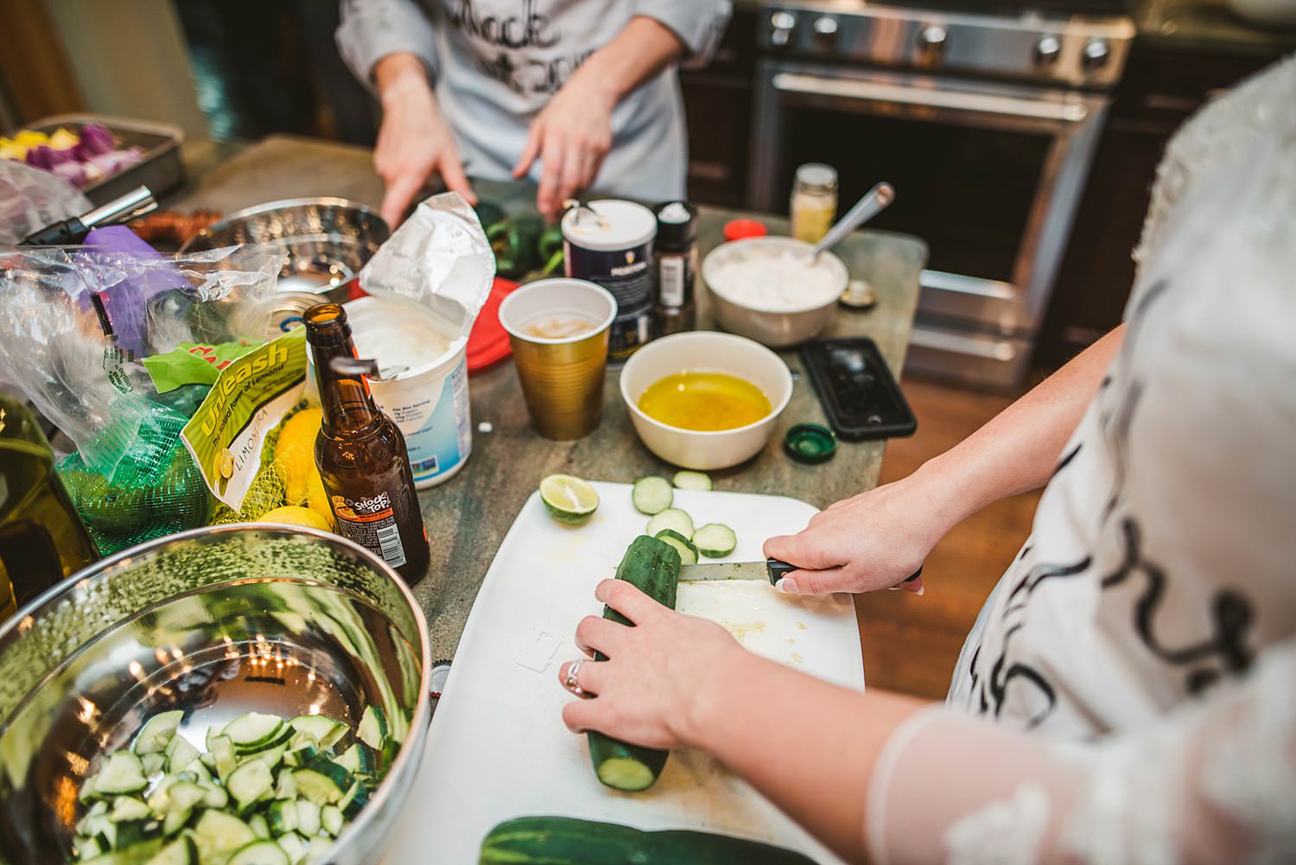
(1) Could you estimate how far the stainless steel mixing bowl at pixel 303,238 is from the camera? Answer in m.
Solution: 0.976 metres.
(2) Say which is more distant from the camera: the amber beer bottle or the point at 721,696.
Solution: The amber beer bottle.
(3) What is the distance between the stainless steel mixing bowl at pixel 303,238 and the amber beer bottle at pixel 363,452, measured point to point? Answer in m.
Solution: 0.475 metres.
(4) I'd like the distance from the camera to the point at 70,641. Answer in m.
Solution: 0.554 metres.
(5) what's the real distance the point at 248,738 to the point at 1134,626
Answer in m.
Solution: 0.494 metres.
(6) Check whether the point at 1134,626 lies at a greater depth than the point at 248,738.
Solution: No.
